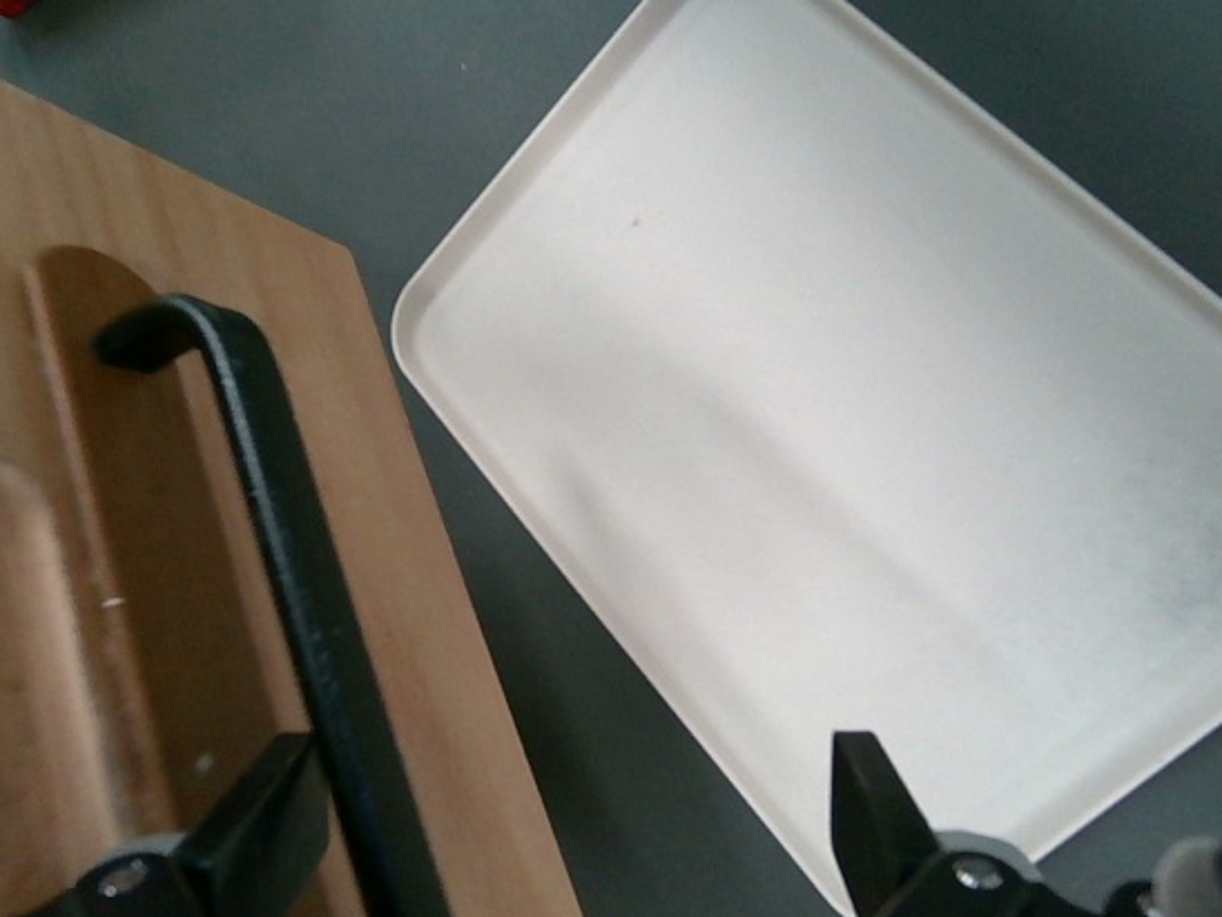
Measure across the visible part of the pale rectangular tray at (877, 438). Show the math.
Physical size ≈ 38.0 cm
Edges: (598, 56), (1168, 757)
Apparent size = sqrt((1168 - 598)^2 + (757 - 56)^2) = 903 px
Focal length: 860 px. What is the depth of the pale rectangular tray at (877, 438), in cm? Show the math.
Distance = focal length * physical size / apparent size = 860 * 38.0 / 903 = 36.2 cm
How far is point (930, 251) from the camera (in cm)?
35.4
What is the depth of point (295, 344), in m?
0.242
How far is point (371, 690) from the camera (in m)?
0.151
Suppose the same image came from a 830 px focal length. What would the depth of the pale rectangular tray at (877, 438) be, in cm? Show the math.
Distance = focal length * physical size / apparent size = 830 * 38.0 / 903 = 34.9 cm
